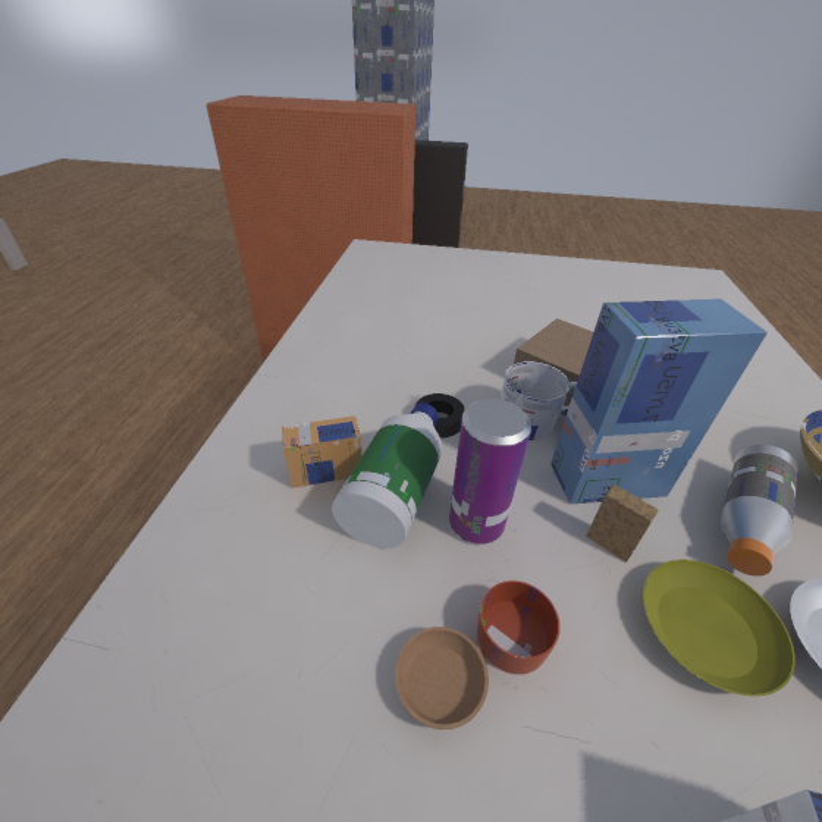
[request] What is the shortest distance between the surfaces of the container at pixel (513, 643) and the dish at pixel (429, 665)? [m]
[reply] 0.006 m
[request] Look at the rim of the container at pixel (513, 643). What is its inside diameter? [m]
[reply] 0.055 m
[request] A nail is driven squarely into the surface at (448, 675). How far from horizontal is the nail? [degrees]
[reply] 90°
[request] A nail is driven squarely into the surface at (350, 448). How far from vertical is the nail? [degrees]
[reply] 90°
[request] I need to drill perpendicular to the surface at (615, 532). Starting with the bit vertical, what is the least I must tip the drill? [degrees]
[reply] 90°
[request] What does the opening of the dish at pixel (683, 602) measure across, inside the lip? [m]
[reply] 0.101 m
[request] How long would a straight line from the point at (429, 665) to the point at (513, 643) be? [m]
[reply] 0.066 m
